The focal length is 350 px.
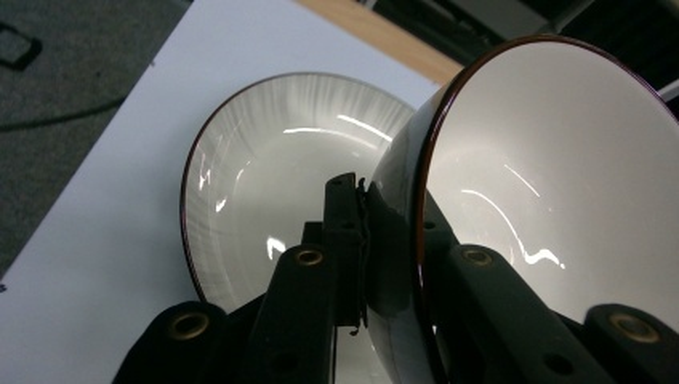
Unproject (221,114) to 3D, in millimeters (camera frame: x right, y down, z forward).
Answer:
(-53, -35, 156)

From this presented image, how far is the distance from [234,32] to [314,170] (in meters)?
0.112

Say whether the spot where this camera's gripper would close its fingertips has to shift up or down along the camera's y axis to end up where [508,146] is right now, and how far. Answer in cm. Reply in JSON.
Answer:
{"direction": "up", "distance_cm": 2.7}

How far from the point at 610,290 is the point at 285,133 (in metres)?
0.167

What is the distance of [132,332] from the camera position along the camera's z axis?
128 millimetres

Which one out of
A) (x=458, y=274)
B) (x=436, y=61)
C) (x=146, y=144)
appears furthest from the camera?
(x=436, y=61)

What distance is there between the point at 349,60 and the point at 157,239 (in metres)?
0.195

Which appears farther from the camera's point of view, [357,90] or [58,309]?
[357,90]

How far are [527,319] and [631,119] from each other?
0.112 metres

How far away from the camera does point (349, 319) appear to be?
78 mm

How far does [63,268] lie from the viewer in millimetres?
127

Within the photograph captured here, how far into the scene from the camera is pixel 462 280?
2.50 inches

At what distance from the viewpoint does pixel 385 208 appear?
3.35 inches

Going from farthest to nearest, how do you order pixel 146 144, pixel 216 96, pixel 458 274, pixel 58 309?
1. pixel 216 96
2. pixel 146 144
3. pixel 58 309
4. pixel 458 274

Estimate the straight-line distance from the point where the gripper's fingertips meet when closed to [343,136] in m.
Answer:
0.109

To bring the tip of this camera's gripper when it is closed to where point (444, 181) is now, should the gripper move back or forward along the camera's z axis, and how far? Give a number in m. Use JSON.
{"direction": "forward", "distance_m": 0.035}

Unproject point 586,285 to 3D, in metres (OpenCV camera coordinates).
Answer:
(0.107, 0.040, 0.149)

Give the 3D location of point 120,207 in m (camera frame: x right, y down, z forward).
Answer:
(-0.092, 0.006, 0.146)

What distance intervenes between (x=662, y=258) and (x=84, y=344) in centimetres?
21.1

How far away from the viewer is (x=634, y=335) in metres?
0.054

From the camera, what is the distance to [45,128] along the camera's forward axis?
29.05 inches

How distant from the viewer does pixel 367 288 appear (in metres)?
0.085

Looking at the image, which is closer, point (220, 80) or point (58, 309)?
point (58, 309)

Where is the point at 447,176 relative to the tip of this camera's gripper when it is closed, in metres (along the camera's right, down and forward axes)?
(0.036, -0.014, 0.034)

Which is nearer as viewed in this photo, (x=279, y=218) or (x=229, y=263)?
(x=229, y=263)

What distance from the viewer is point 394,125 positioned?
0.733 ft

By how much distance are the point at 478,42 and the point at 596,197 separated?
85.63 inches
